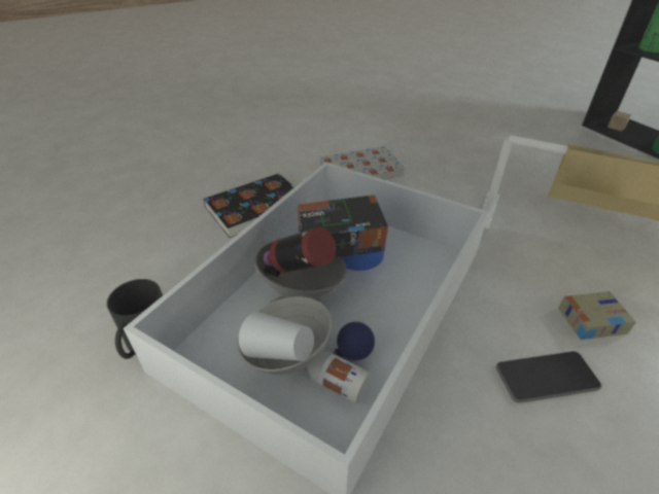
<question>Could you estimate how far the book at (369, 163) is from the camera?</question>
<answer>I'd say 124.8 cm.</answer>
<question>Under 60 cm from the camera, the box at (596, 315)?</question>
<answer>No.</answer>
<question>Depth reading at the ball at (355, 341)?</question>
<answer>About 72.2 cm from the camera.</answer>
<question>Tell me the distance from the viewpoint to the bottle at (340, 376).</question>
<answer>That's 68.6 cm.</answer>
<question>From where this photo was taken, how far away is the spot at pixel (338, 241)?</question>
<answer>The camera is 84.4 cm from the spot at pixel (338, 241).</answer>
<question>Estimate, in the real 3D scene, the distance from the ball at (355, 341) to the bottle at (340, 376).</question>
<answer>I get 6.5 cm.</answer>
